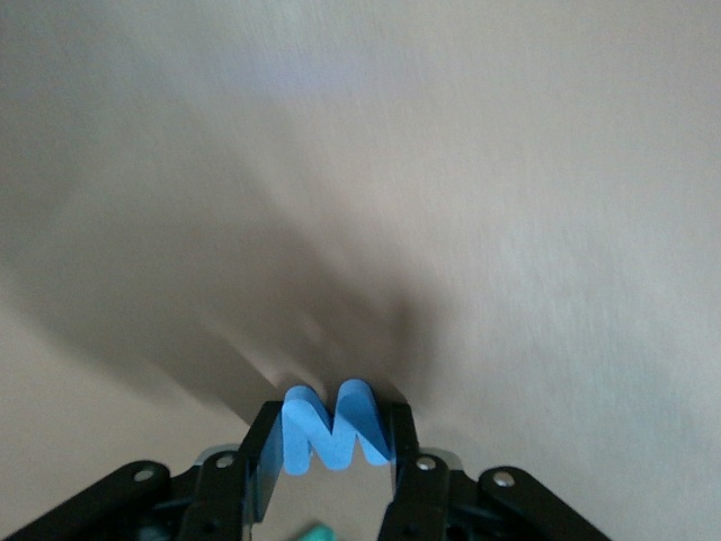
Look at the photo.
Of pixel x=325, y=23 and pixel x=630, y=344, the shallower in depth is pixel x=325, y=23.
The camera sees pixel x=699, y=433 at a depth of 156 mm.
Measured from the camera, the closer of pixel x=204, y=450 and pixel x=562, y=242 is pixel x=562, y=242.
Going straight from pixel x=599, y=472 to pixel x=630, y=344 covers 53 mm.
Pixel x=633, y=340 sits 146 mm from the camera.
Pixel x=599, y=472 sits 163 mm from the camera.
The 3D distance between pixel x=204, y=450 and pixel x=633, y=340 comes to 159 mm.
